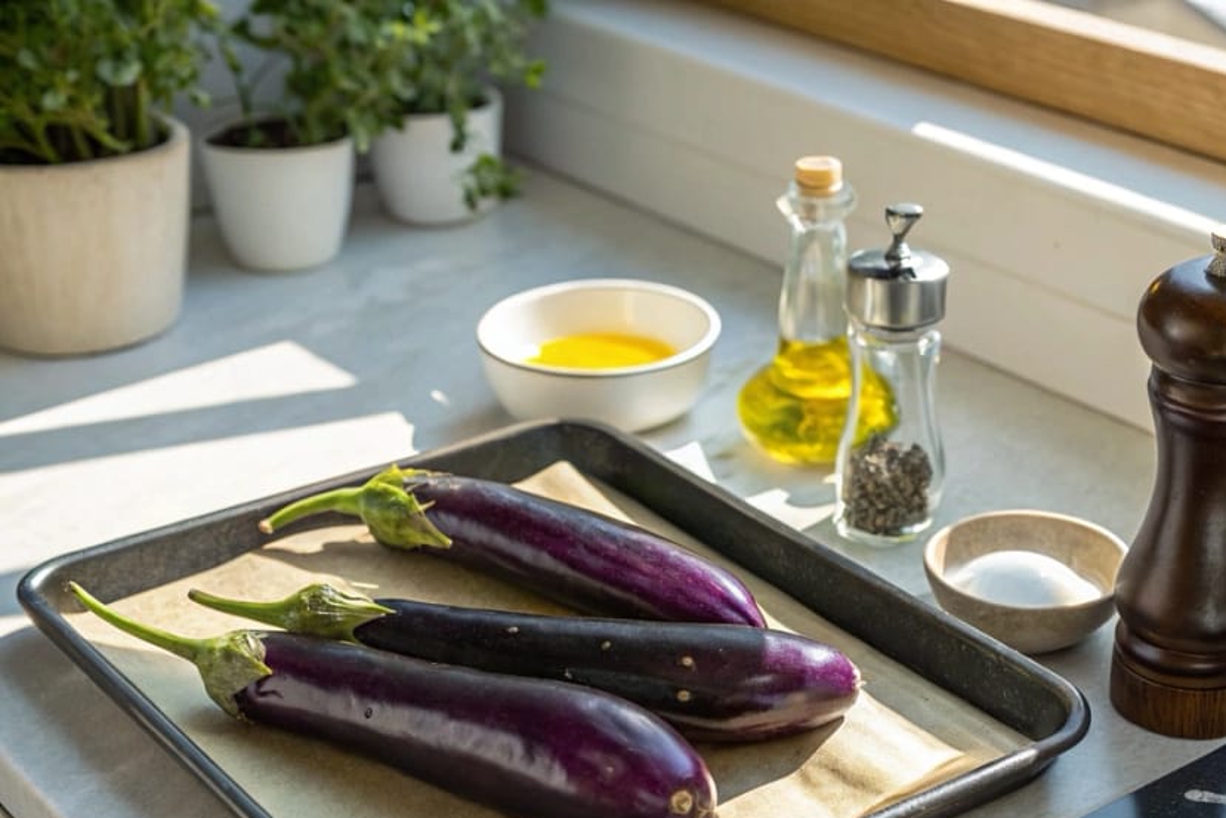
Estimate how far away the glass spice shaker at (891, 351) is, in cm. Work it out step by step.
Edge pixels: (896, 204), (887, 543)
Actual span ≈ 21.2 cm
Apparent span = √((896 - 887)² + (543 - 204)²) = 339 px
Focal length ≈ 1790 px
Depth = focal length × actual span / apparent span = 1790 × 21.2 / 339 = 111.9 cm
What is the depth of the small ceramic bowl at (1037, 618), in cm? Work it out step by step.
Edge pixels: (924, 556), (1125, 556)
Actual span ≈ 11.4 cm
Apparent span = 1125 - 924 = 201 px
Depth = focal length × actual span / apparent span = 1790 × 11.4 / 201 = 101.5 cm
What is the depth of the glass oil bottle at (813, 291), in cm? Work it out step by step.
Edge pixels: (780, 197), (830, 467)
Actual span ≈ 18.5 cm
Apparent span = √((830 - 780)² + (467 - 197)²) = 275 px
Depth = focal length × actual span / apparent span = 1790 × 18.5 / 275 = 120.4 cm
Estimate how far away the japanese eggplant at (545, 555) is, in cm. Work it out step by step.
Edge pixels: (281, 507), (768, 625)
Actual span ≈ 28.0 cm
Apparent span = √((768 - 281)² + (625 - 507)²) = 501 px
Depth = focal length × actual span / apparent span = 1790 × 28.0 / 501 = 100.0 cm
